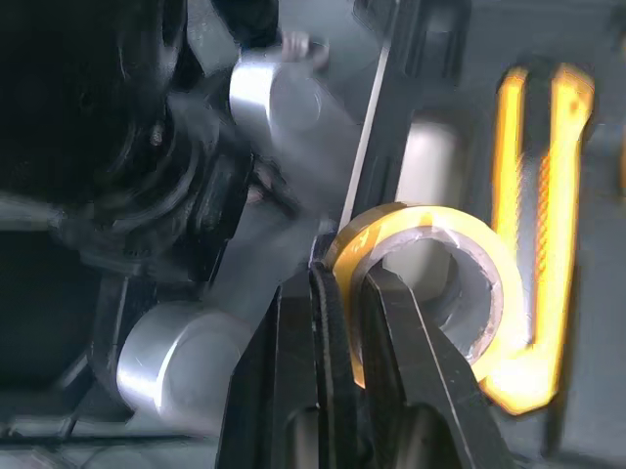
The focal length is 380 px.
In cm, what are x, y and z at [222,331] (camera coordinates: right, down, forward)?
(-7.1, 7.5, 29.9)

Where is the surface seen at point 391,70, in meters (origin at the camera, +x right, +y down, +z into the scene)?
(0.039, -0.082, 0.189)

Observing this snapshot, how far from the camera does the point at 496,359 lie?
9.1cm

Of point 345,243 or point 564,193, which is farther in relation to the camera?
point 564,193

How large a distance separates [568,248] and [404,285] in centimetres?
10.2

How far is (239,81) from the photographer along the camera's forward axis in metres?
0.329

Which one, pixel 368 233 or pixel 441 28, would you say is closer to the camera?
pixel 368 233

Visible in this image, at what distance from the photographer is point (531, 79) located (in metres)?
0.175

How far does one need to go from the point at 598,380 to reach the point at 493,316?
0.263ft

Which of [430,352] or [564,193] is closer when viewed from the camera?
[430,352]

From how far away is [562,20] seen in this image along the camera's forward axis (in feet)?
0.598

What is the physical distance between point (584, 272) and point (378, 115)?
0.360 feet

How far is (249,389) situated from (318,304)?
2.1 cm

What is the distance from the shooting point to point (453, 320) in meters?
0.107

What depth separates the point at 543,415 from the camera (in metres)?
0.134

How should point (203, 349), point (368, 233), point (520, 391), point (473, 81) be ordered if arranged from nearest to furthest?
1. point (368, 233)
2. point (520, 391)
3. point (473, 81)
4. point (203, 349)

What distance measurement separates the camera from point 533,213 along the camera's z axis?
15.3cm

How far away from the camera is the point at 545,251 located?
0.482ft

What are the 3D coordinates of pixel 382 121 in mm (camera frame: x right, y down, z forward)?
(33, -55, 183)

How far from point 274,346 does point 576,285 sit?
13.1 centimetres

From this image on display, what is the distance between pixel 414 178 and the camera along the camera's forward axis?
0.563 feet

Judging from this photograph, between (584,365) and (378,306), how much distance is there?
11.0 cm

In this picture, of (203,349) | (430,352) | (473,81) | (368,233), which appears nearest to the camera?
(430,352)
